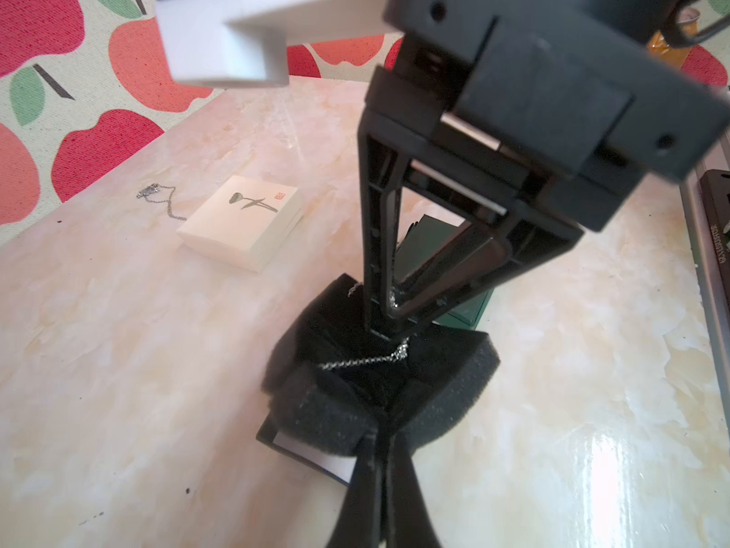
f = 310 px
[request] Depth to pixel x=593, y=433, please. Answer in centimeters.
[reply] ~18.6 centimeters
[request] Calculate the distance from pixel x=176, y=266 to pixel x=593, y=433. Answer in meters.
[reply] ~0.382 meters
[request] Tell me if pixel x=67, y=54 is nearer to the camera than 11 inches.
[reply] no
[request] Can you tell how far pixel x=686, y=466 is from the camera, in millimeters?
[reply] ~168 millimeters
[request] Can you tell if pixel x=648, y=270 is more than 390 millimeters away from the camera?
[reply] no
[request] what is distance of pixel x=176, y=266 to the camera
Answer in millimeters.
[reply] ~332 millimeters
